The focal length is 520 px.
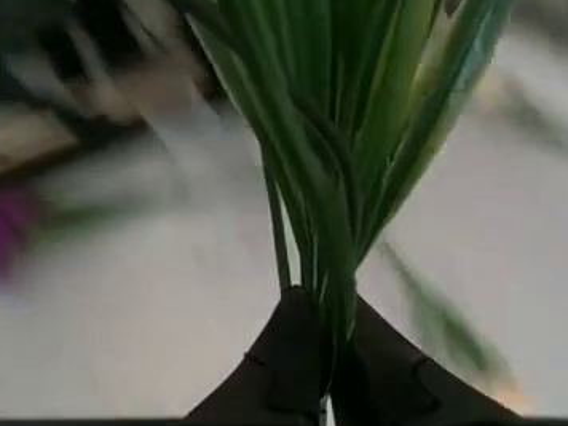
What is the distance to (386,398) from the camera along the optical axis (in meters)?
0.064

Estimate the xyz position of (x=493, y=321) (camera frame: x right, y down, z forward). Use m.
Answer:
(0.157, 0.081, 0.387)

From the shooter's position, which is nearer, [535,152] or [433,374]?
[433,374]

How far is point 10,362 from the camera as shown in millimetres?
421

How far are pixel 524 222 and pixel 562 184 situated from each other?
0.066 meters

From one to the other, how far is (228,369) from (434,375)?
340mm

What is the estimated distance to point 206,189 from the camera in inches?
21.78

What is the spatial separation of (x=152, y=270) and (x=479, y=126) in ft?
1.225

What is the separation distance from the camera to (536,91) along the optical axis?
23.45 inches

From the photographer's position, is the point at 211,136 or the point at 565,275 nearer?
the point at 565,275

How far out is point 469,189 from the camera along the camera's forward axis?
0.494m

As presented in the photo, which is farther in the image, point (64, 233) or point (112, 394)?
point (64, 233)

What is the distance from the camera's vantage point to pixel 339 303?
0.096 m

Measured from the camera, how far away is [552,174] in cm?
49.2

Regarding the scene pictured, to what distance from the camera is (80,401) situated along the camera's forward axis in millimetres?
385

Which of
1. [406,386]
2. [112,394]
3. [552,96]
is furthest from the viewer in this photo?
[552,96]

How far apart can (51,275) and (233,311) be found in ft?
0.636

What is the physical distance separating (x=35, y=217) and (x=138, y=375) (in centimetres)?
25.7

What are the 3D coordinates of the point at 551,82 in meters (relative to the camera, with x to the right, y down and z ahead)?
(0.311, -0.152, 0.608)

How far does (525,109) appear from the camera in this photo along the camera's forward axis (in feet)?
1.885

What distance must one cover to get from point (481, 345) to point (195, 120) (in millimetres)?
425

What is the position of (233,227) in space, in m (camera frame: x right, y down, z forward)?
(-0.049, 0.014, 0.502)

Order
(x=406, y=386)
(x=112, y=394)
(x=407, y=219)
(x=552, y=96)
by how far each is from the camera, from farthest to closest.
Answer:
(x=552, y=96) → (x=407, y=219) → (x=112, y=394) → (x=406, y=386)
